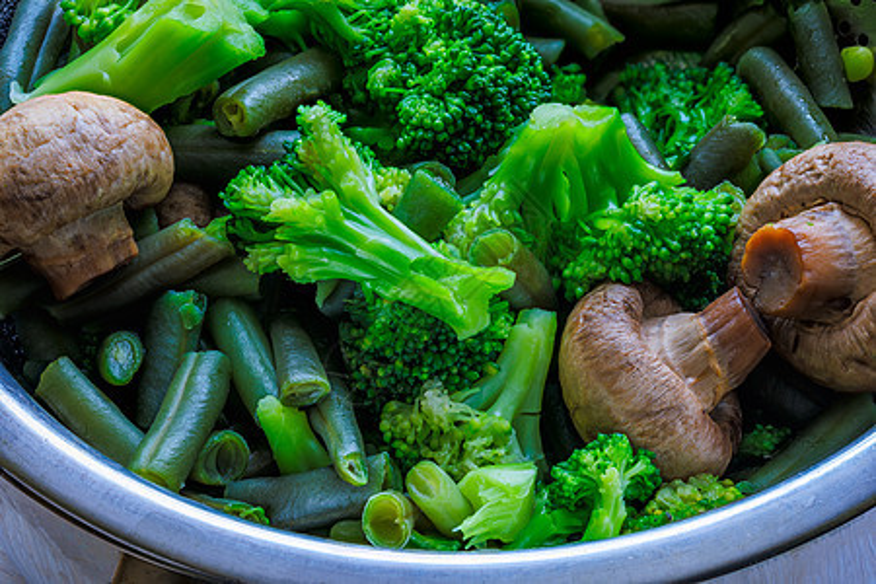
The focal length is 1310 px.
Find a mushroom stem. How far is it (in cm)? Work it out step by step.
Location: (711, 345)
Edges: (655, 353), (767, 337)
Size in pixels = sqrt((767 - 655)^2 + (353 - 337)^2) = 113 px
Actual size: about 2.4 cm
Distance = focal length * actual size / size in pixels = 1310 * 2.4 / 113 = 27.8 cm
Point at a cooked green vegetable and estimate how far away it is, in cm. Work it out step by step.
Location: (347, 228)
Edges: (246, 170), (487, 314)
Size in pixels = sqrt((487 - 246)^2 + (314 - 170)^2) = 281 px
Actual size: about 5.9 cm
Distance = focal length * actual size / size in pixels = 1310 * 5.9 / 281 = 27.5 cm
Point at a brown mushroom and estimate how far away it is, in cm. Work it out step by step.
Location: (660, 372)
Edges: (563, 331), (738, 405)
Size in pixels = sqrt((738 - 563)^2 + (405 - 331)^2) = 190 px
Actual size: about 4.0 cm
Distance = focal length * actual size / size in pixels = 1310 * 4.0 / 190 = 27.6 cm
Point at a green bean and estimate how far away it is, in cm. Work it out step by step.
Location: (148, 271)
Edges: (57, 318), (217, 238)
Size in pixels = sqrt((217 - 57)^2 + (318 - 238)^2) = 179 px
Actual size: about 3.8 cm
Distance = focal length * actual size / size in pixels = 1310 * 3.8 / 179 = 27.8 cm
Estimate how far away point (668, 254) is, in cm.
28.1
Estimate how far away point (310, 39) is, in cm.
31.9
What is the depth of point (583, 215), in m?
0.298
